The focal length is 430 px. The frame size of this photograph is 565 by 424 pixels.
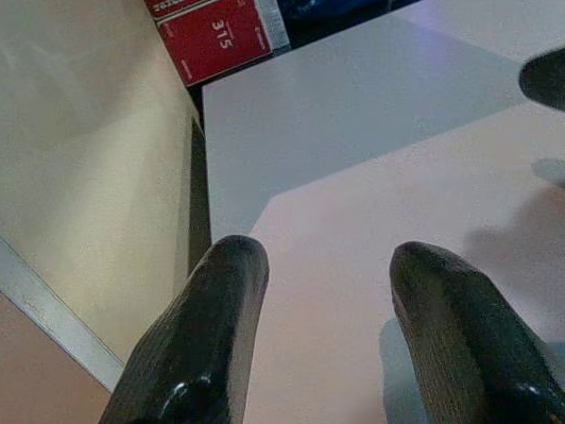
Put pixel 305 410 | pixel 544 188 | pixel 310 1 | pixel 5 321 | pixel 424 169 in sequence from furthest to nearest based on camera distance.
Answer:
pixel 310 1
pixel 424 169
pixel 544 188
pixel 305 410
pixel 5 321

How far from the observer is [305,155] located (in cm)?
38.6

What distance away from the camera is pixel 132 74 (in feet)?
1.47

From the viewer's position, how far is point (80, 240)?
232 mm

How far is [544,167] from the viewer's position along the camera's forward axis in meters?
0.27

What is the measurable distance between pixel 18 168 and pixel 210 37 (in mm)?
550

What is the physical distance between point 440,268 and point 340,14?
2.535 ft

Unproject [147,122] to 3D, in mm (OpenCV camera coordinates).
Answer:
(-134, -89, 435)

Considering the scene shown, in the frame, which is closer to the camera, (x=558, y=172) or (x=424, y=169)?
(x=558, y=172)

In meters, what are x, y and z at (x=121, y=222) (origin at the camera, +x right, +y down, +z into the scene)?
(-0.106, 0.007, 0.288)

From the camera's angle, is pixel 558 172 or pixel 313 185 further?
pixel 313 185

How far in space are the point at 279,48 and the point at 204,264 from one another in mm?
701

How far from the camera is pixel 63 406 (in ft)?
0.65

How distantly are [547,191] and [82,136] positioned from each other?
0.29m

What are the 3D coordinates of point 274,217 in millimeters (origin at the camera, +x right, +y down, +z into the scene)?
(-6, 4, 326)

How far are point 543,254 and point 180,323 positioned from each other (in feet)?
0.69

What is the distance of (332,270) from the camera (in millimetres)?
260

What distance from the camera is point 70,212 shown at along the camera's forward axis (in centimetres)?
23.3

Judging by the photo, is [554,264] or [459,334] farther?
[554,264]

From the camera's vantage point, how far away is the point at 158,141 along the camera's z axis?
1.462 feet

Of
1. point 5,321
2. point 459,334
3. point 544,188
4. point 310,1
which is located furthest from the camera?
point 310,1

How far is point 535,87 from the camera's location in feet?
0.61

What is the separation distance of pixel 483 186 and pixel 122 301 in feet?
0.76
